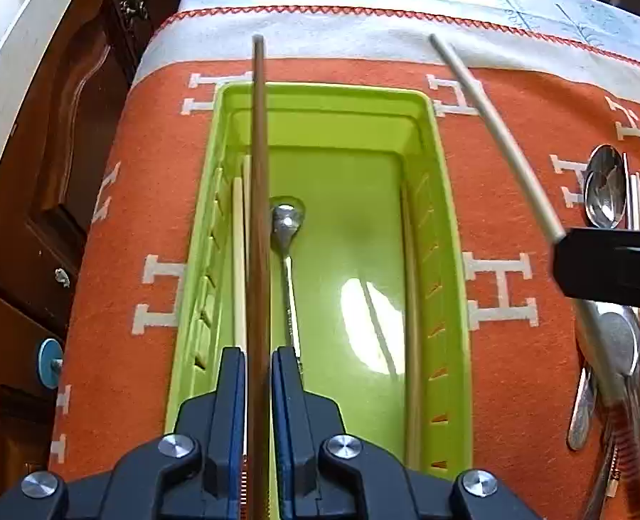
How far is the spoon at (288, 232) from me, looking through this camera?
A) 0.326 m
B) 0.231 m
B)
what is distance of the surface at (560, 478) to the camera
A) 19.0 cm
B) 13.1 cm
A)
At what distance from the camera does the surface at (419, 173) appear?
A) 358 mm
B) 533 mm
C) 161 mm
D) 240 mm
D)
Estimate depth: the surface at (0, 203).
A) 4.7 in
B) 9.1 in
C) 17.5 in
B)
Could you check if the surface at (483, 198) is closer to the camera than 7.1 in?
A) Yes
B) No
B)
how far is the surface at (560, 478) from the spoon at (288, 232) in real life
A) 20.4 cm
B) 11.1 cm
A)
